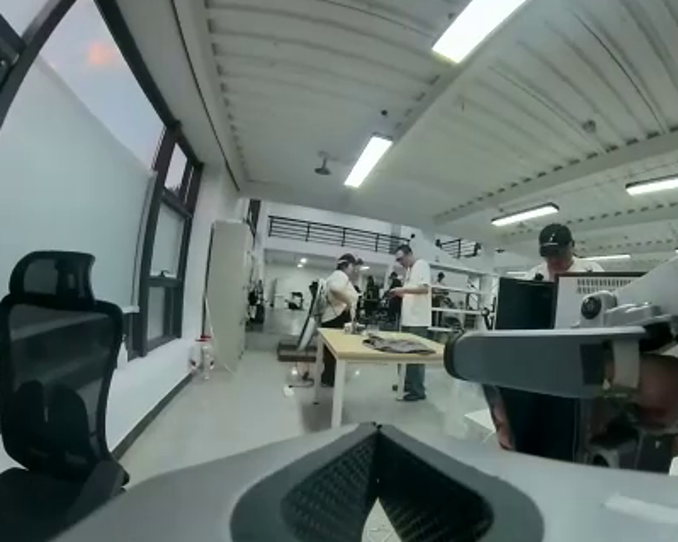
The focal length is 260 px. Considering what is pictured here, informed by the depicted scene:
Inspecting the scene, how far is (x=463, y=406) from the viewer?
7.565 feet

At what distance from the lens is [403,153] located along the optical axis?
9.797 feet

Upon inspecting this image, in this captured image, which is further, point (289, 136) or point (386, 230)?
point (386, 230)

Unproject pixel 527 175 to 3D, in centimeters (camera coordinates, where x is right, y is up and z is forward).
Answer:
(241.0, 132.3, 277.5)

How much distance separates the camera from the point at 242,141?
3132 millimetres

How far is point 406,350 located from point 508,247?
4.29 meters

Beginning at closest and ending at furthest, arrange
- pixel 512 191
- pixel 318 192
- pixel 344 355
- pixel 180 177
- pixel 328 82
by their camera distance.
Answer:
pixel 344 355 → pixel 328 82 → pixel 180 177 → pixel 512 191 → pixel 318 192

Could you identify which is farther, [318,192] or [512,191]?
[318,192]

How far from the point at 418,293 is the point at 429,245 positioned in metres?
3.30

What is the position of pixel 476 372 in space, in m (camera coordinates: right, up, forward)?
(0.066, -0.048, 0.106)

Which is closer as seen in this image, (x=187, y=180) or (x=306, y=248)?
(x=187, y=180)

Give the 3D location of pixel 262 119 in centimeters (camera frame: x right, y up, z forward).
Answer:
(-86.1, 166.6, 265.5)

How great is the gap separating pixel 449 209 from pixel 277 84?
3.58m

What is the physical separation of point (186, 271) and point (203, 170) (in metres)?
1.30

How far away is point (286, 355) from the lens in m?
3.86

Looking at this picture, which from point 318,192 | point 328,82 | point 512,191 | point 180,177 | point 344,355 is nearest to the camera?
point 344,355

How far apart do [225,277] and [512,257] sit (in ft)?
17.74

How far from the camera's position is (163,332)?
9.023 feet

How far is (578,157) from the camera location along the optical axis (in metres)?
2.06

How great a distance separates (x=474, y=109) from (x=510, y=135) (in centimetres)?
54.7

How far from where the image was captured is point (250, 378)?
9.417 ft

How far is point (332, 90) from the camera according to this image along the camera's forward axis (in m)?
2.12

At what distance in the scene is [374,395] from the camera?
8.675ft
